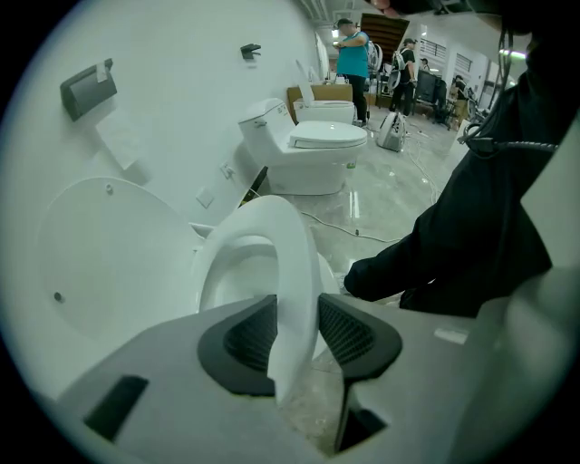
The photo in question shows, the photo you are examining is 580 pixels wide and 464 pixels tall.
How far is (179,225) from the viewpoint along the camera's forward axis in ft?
1.088

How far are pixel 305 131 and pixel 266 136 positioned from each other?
0.228 metres

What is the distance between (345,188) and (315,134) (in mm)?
510

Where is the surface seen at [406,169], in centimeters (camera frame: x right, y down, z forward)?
(111.0, -59.7, 103.5)

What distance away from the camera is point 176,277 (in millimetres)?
304

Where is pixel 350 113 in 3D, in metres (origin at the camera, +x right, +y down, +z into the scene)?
(0.623, -1.264, 1.134)

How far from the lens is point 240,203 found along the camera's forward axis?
0.992 meters

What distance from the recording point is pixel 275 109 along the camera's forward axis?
2.169ft

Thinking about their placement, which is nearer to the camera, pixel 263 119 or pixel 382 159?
pixel 263 119

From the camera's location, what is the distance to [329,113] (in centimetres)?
115.3

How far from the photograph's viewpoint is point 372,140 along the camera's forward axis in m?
1.387

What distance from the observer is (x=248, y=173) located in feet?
3.347

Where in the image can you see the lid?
[109,264]

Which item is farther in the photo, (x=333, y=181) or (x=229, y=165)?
(x=333, y=181)

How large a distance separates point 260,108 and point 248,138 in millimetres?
177

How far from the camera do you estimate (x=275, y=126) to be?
662mm

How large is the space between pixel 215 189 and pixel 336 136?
2.472ft

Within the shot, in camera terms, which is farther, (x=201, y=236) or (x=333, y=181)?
(x=333, y=181)
